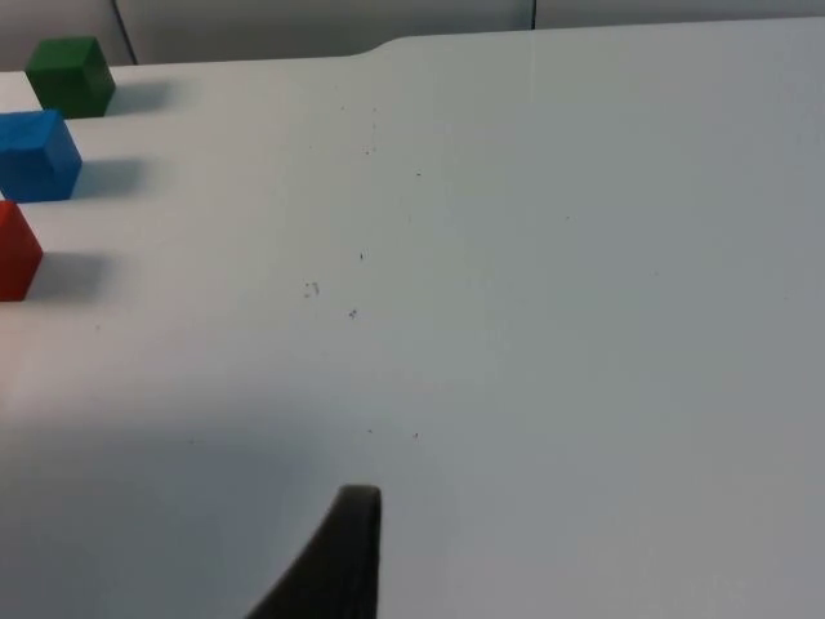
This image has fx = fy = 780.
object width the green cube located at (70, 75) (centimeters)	6.9
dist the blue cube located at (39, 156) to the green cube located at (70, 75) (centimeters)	11.2
